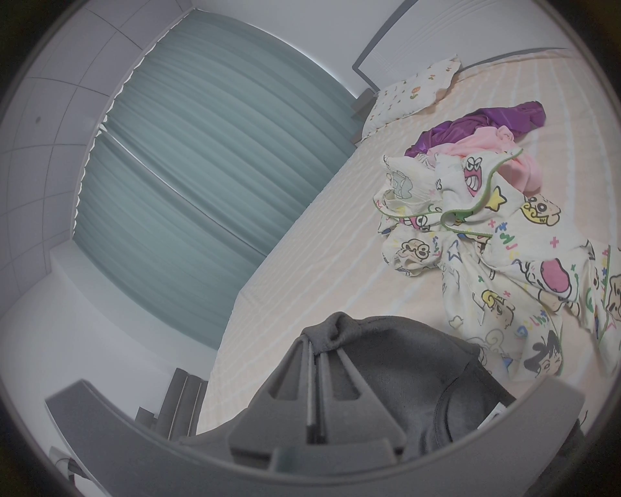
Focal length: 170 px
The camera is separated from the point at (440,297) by 6.8 in.
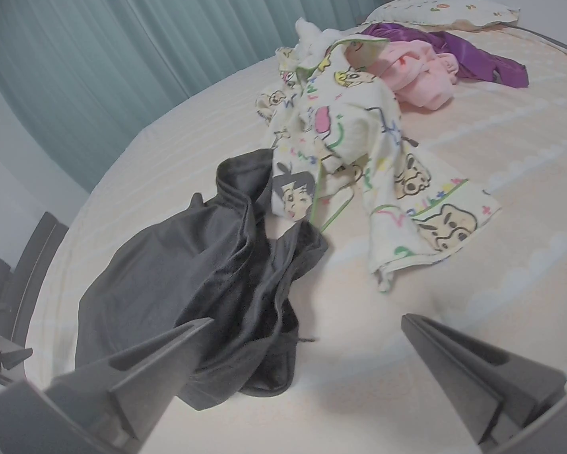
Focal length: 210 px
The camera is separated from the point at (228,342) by 4.9 in.
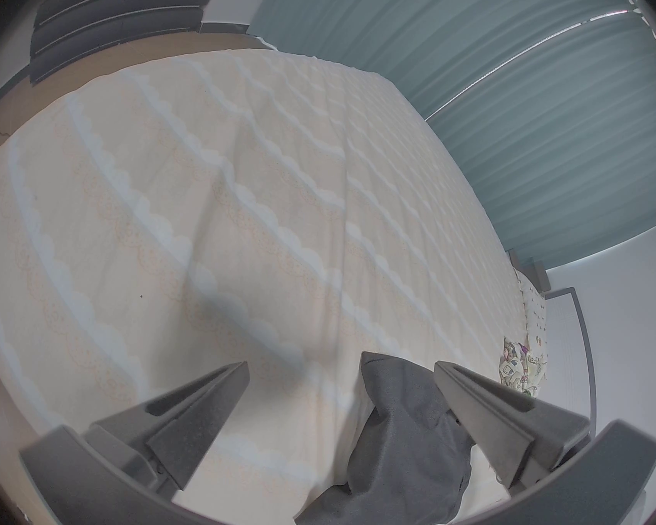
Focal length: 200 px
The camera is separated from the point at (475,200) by 34.9 in.
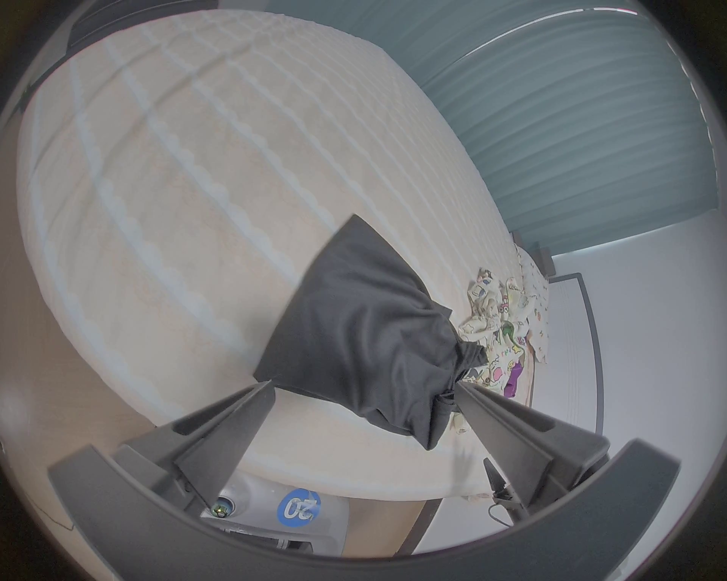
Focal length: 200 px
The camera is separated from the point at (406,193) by 13.0 in.
